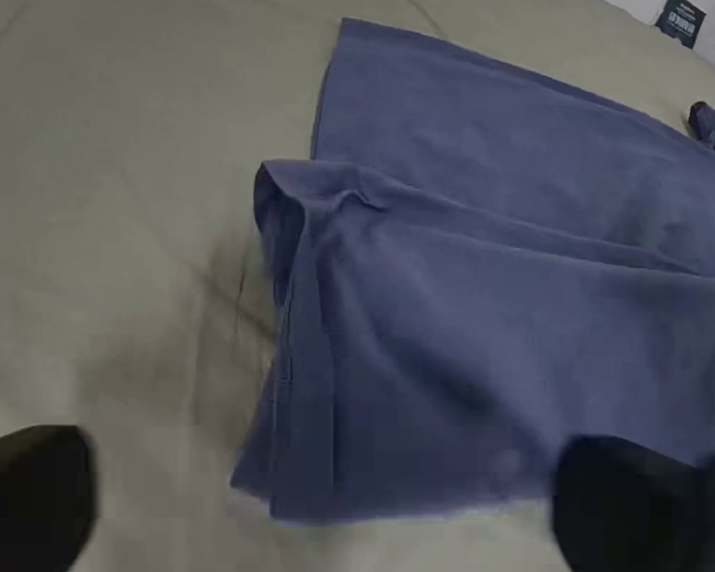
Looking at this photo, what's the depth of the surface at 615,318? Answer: 19.7 centimetres
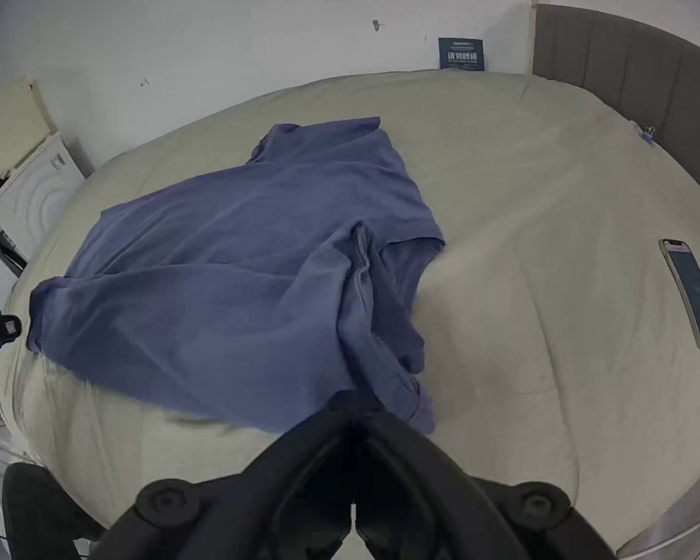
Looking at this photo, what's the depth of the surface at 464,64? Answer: 73.4 centimetres
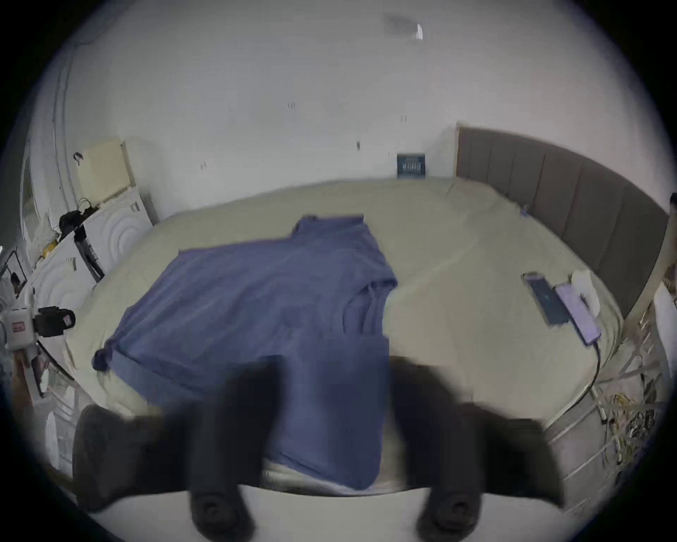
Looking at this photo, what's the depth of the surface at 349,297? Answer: 34.2 centimetres
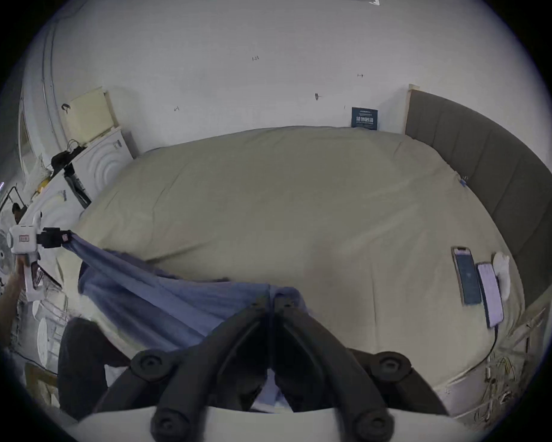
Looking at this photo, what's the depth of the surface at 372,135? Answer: 73.1 centimetres
